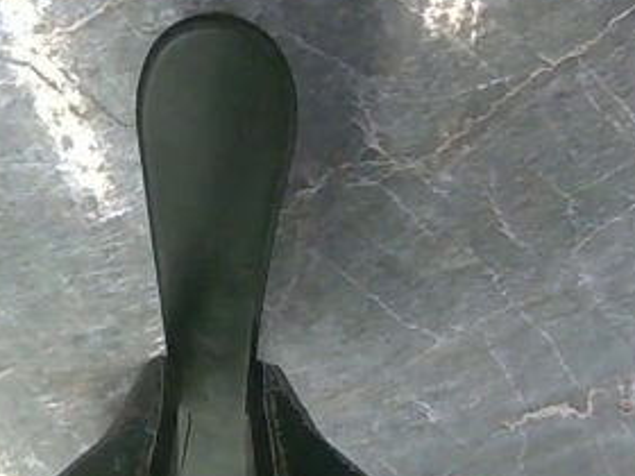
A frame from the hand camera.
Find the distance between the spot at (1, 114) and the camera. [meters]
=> 0.132 m.
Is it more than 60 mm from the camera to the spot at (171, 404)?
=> Yep.
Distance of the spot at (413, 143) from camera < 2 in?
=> Nope.
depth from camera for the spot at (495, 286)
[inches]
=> 6.1 in.
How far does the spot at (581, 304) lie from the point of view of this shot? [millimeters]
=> 158 mm.
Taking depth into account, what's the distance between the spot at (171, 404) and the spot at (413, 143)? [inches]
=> 2.1 in.
